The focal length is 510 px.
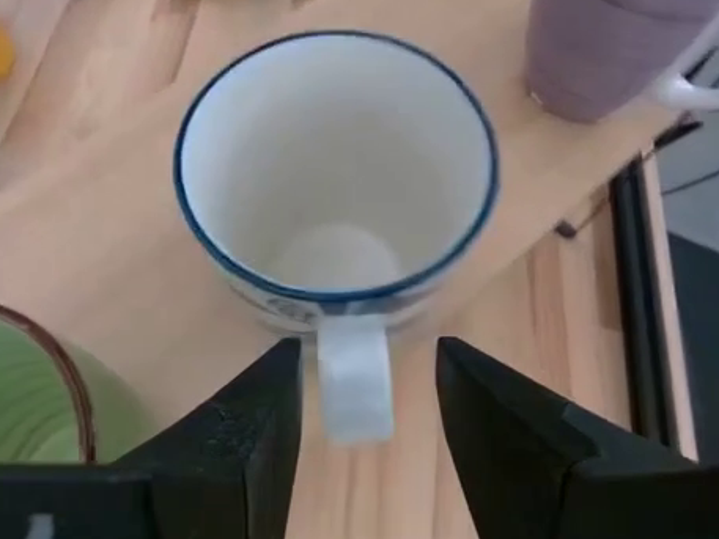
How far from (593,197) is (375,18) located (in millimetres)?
242

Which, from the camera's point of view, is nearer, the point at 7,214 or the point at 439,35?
the point at 7,214

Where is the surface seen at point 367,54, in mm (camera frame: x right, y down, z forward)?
(2, -67, 159)

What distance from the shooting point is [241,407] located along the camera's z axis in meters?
0.07

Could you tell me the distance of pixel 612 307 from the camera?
39.9 centimetres

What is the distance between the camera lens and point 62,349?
11.2cm

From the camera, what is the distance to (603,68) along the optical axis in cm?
23.2

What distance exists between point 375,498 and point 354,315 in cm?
24.9

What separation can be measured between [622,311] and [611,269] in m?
0.04

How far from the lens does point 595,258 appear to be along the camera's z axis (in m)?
0.41

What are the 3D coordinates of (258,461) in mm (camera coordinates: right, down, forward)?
(-13, 24, 63)

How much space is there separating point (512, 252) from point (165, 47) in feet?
1.34

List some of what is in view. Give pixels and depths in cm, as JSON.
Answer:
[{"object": "lavender mug", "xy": [630, 46], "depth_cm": 21.5}]

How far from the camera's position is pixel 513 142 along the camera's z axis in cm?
27.3

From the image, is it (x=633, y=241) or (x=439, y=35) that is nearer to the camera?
(x=439, y=35)

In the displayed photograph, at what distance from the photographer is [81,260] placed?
0.23 meters

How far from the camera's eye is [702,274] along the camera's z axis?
1386 mm
